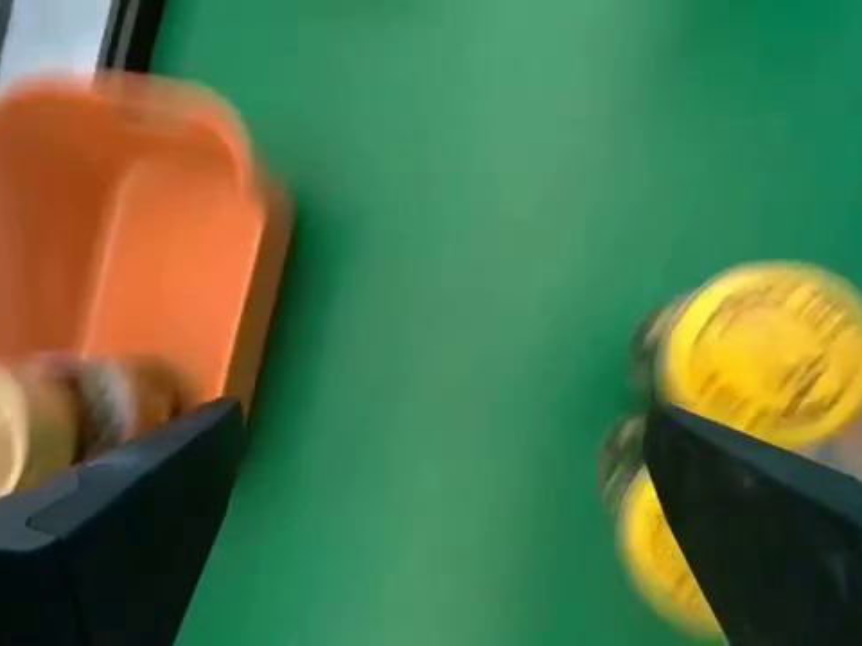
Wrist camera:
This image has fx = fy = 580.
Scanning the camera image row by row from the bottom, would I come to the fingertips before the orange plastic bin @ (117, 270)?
Yes.

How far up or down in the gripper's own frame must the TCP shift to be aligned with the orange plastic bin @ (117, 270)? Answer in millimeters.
26 millimetres down.

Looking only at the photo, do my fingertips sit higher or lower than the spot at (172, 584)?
Higher.

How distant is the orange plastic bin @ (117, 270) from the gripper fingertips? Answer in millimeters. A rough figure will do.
~283 millimetres.

